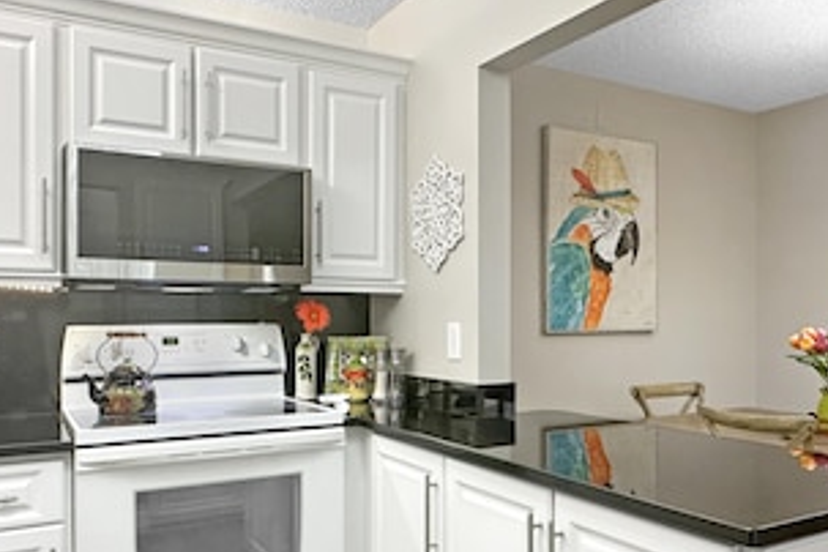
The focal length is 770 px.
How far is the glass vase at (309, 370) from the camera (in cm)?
281.2
